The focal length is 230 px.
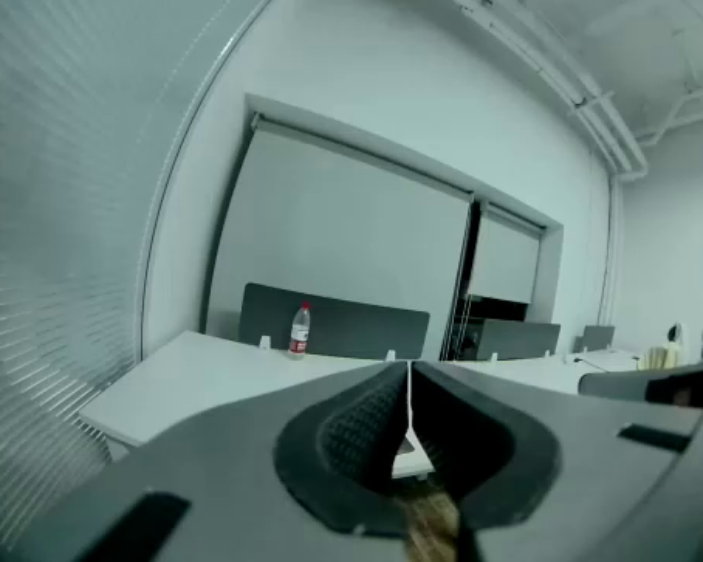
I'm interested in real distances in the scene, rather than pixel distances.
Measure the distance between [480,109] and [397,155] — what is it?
70.9 cm

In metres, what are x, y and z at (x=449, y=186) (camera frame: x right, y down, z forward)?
(0.584, -0.571, 1.237)

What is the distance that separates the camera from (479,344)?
1.125 metres

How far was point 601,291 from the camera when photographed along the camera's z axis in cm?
150.1

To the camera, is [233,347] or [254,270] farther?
[254,270]

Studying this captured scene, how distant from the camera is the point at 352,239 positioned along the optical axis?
3.816 ft

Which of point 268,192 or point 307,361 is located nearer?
point 307,361

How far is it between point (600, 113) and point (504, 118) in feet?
4.231

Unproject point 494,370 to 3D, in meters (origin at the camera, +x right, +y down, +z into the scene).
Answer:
(0.704, 0.490, 1.027)

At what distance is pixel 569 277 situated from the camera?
133.6 cm

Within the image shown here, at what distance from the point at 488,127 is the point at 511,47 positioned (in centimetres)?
72.8

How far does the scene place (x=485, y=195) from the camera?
126.0cm

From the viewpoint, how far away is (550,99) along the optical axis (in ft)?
3.791

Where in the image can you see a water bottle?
(298,330)

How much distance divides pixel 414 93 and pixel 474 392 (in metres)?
1.433

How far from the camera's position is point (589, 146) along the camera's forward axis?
1367 mm

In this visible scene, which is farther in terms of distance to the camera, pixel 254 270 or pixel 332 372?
pixel 254 270

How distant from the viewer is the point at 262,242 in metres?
1.093
